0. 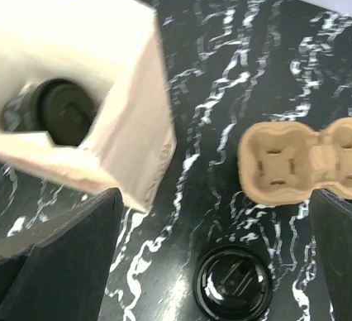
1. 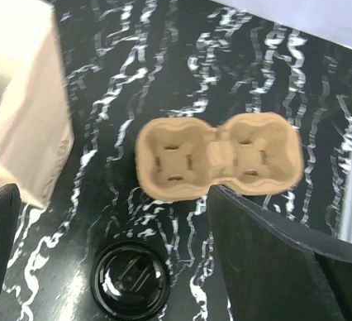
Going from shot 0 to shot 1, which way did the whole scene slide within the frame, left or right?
left

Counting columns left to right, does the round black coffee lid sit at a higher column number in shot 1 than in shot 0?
no

